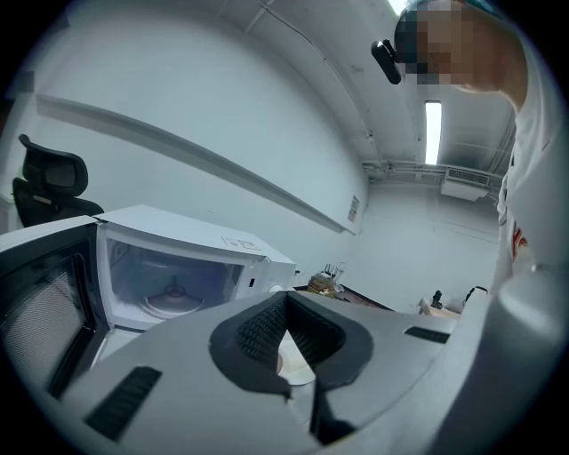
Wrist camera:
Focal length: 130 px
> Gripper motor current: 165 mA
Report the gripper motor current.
165 mA
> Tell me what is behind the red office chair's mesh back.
The chair is black, with a pale wall behind it.
> Estimate the distance from the camera to the bare turntable at (172, 298). A rough figure will do. Say it as you would aloud.
twenty-nine centimetres
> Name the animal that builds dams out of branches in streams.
The beaver
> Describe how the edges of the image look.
The corners are dark and the view is curved, as with a fisheye lens.
> How far off is point (388, 257) from whoever took this picture? A rough figure will do. Say it as you would aloud.
two hundred sixty-two centimetres
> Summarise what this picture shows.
A wide-angle view past a gripper's dark jaws shows an open white appliance in a pale-walled room, with a person in white leaning in at the right.
